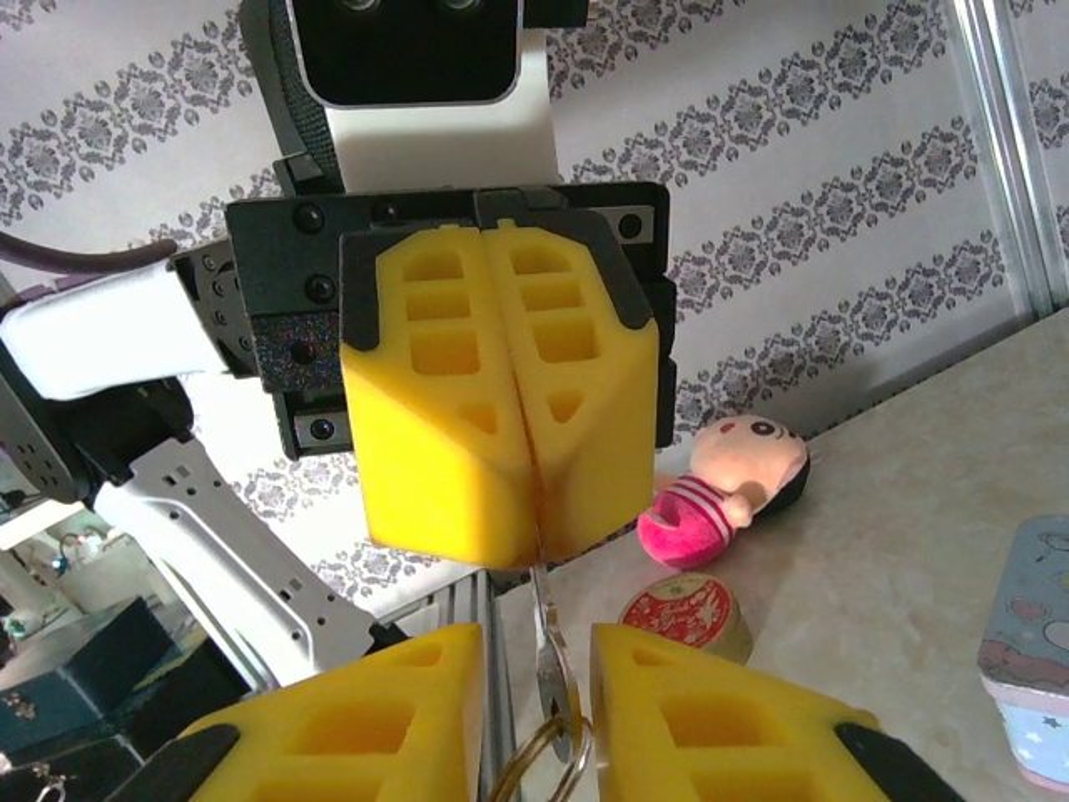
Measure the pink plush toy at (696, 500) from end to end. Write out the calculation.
True size ≈ 17.2 cm
Endpoints: (639, 541), (793, 434)
Size in pixels = √((793 − 639)² + (541 − 434)²) = 188 px
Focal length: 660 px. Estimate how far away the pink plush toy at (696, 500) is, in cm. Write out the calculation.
Distance from the camera = focal length × true size ÷ size in pixels = 660 × 17.2 ÷ 188 = 60.4 cm
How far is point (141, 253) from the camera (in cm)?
32.8
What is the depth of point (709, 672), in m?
0.07
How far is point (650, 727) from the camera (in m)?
0.06
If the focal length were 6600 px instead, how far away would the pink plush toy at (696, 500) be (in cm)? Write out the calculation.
Distance from the camera = focal length × true size ÷ size in pixels = 6600 × 17.2 ÷ 188 = 603.8 cm
